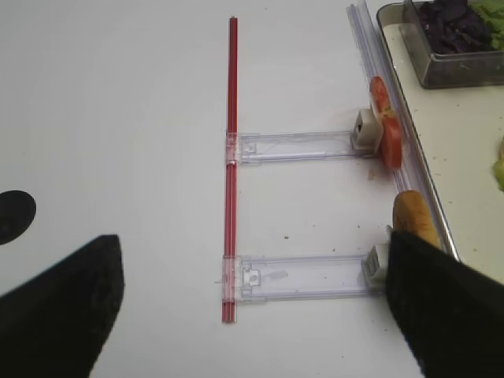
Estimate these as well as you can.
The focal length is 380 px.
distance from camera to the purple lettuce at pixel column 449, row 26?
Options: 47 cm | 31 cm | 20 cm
47 cm
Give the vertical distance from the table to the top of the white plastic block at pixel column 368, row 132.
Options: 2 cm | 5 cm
5 cm
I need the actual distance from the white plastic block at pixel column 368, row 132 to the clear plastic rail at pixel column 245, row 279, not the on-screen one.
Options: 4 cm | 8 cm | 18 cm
18 cm
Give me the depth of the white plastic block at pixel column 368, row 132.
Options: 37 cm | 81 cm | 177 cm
37 cm
